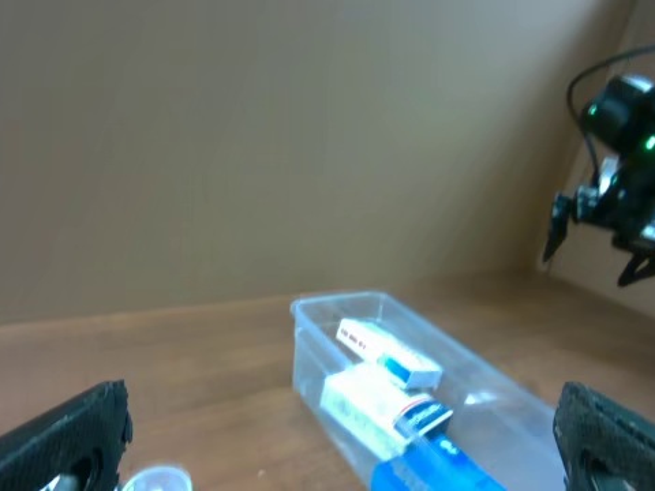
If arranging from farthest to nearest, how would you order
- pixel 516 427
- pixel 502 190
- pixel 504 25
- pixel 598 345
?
1. pixel 502 190
2. pixel 504 25
3. pixel 598 345
4. pixel 516 427

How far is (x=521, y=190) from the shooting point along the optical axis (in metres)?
0.944

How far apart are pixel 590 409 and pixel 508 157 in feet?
2.929

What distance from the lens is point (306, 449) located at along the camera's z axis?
417 millimetres

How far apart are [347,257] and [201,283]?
0.252m

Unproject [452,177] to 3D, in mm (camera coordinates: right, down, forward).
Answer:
(237, -127, 829)

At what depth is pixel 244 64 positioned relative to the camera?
57.5 cm

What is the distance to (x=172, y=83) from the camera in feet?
1.783

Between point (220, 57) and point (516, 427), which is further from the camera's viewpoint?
point (220, 57)

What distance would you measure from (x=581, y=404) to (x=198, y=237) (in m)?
0.597

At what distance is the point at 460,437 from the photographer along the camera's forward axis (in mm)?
430

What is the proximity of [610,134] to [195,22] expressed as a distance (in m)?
0.490

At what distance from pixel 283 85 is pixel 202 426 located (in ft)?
1.434

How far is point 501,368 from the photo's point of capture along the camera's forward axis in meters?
0.597

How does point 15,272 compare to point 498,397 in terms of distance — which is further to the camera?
point 15,272

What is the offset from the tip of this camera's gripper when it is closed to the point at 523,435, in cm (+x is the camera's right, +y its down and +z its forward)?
(16.2, 12.6, 26.8)

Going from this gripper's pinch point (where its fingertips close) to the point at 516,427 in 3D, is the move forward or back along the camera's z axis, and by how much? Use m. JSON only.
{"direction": "forward", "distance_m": 0.276}

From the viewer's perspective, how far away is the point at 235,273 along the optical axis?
67.9cm

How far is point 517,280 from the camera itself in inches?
38.08

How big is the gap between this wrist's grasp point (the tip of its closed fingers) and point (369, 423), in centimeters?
30.6

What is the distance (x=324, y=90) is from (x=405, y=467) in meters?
0.501

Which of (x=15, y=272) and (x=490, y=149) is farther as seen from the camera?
(x=490, y=149)

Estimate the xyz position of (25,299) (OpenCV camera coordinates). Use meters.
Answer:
(-0.369, 0.066, 0.551)

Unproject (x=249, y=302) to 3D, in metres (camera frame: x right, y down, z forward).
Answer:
(-0.121, 0.088, 0.694)

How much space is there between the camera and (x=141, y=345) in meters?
0.545

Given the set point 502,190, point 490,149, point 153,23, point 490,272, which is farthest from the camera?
point 490,272

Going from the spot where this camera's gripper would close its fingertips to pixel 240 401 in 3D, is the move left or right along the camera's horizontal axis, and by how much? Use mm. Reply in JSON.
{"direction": "left", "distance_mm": 94}
